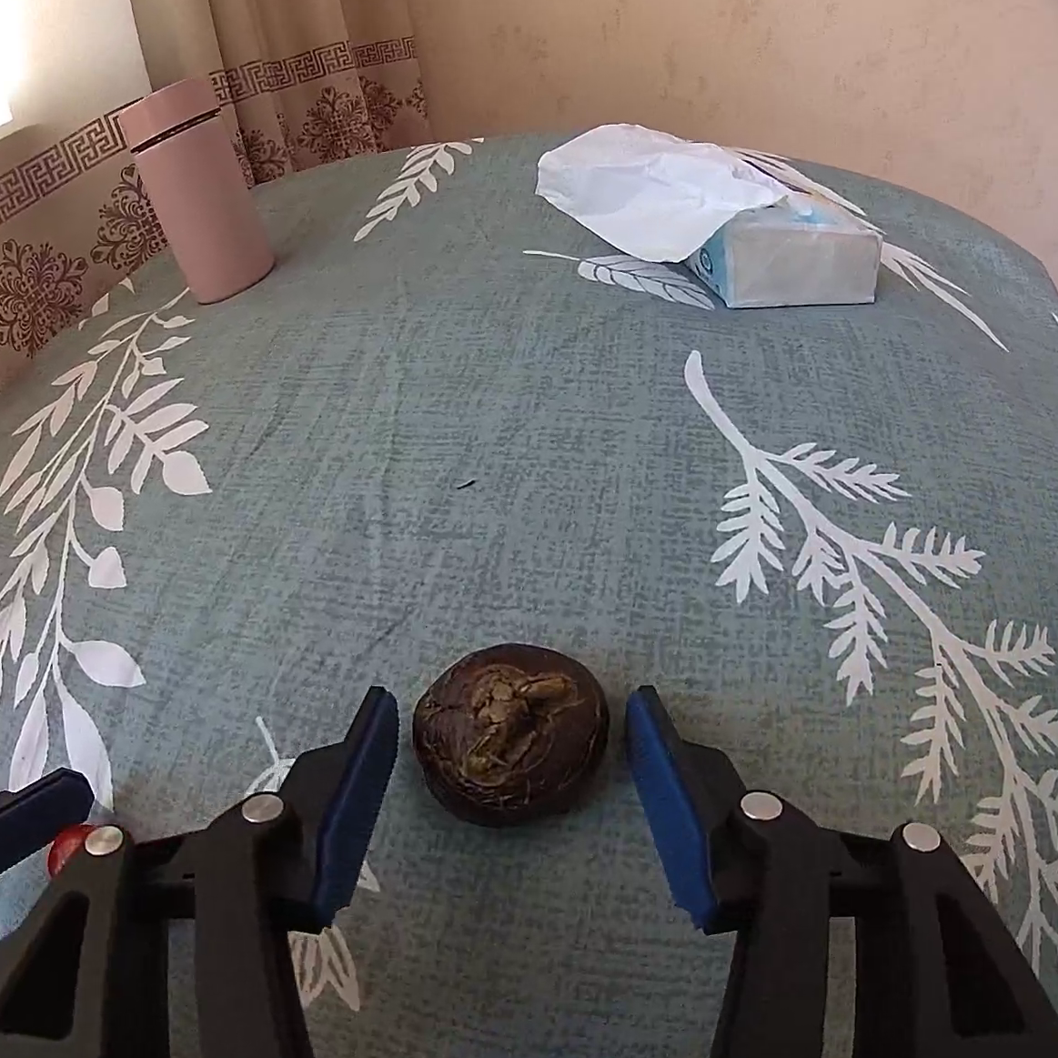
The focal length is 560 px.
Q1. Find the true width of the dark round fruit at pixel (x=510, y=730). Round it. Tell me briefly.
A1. Something like 4 centimeters.

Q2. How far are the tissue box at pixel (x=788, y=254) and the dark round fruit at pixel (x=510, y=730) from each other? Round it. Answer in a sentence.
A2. My estimate is 23 centimeters.

